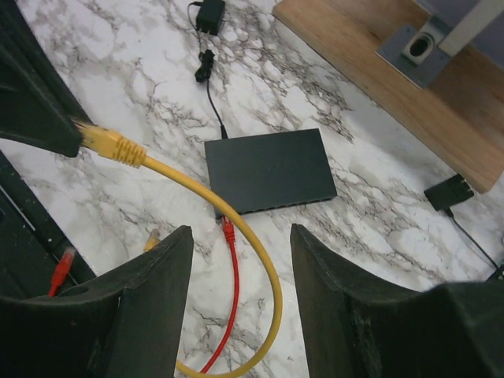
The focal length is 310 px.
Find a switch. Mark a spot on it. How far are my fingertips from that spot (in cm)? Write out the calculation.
Where the fingertips would meet: at (241, 231), depth ≈ 14.9 cm
Switch: at (272, 169), depth ≈ 39.9 cm
Forward = object depth - fingertip depth = 39.9 - 14.9 = 25.0 cm
Right of the fingertips ≈ 2.9 cm
Down from the fingertips ≈ -4.7 cm
Distance = sqrt(forward^2 + right^2 + down^2) = sqrt(25.0^2 + 2.9^2 + (-4.7)^2) = 25.6 cm
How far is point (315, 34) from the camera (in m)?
0.497
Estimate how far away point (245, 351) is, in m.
0.352
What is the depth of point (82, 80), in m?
0.432
